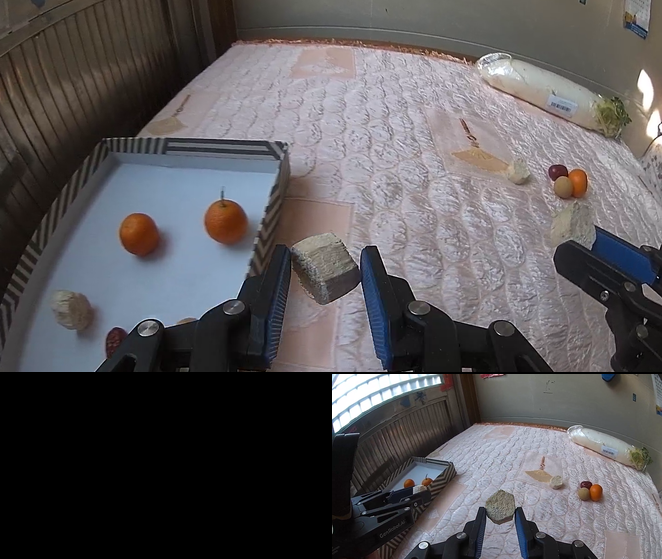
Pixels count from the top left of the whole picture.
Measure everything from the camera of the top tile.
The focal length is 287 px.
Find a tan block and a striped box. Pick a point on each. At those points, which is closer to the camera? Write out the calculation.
Tan block: at (326, 274), depth ≈ 10.8 cm
Striped box: at (277, 204), depth ≈ 21.2 cm
Depths: 10.8 < 21.2
Closer: tan block
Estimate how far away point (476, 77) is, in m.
0.449
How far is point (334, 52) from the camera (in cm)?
49.0
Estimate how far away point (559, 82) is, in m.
0.334
